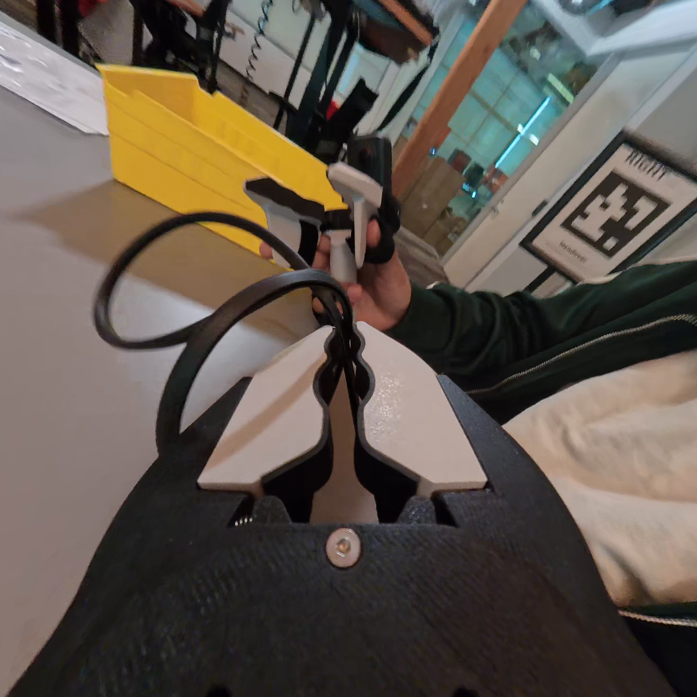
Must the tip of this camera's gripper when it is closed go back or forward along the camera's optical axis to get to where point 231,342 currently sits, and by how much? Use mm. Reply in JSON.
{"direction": "forward", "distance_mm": 127}

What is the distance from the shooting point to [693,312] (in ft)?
0.85

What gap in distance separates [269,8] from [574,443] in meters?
7.27

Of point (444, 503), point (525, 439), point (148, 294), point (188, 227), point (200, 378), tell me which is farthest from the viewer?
point (188, 227)

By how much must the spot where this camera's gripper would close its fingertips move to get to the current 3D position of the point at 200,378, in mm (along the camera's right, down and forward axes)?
(-115, 33, 86)

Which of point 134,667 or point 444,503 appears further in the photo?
point 444,503

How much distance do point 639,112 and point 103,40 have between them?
4.01 meters

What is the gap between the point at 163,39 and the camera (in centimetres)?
271.6

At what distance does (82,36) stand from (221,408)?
3680 mm

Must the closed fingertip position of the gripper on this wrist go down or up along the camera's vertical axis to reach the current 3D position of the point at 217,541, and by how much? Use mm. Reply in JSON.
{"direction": "down", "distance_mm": 43}

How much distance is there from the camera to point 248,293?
8.3cm

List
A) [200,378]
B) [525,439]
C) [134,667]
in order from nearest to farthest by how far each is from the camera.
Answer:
[134,667]
[200,378]
[525,439]

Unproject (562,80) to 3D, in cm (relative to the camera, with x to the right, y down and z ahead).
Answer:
(271.2, -339.9, 371.3)

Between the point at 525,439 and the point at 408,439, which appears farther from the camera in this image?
the point at 525,439

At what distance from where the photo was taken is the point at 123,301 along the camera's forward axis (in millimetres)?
239

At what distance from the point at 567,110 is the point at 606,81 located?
311mm

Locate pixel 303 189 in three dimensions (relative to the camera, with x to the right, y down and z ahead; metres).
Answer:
(-0.079, -0.277, 0.510)

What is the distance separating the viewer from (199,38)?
2.68 metres

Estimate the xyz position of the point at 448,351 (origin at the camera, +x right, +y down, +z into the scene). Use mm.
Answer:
(123, 3, 359)

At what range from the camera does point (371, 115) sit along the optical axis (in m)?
4.99

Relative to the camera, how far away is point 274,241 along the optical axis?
14.8cm

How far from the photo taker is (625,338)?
0.932 ft

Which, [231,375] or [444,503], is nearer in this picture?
[444,503]

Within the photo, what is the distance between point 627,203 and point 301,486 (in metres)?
1.02

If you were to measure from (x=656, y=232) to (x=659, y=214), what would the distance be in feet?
0.13

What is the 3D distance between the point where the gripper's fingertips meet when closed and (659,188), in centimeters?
96.6

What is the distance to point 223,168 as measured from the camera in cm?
31.7
